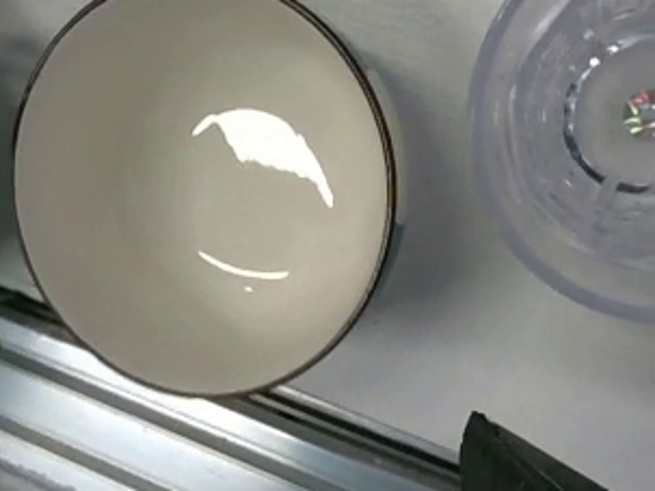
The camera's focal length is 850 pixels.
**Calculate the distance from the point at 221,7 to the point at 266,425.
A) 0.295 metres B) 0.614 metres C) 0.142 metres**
C) 0.142 metres

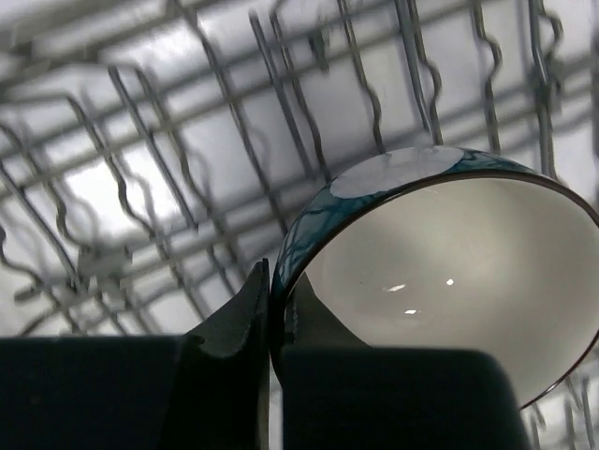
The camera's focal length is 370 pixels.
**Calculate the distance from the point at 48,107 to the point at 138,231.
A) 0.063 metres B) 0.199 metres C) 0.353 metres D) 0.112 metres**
A) 0.063 metres

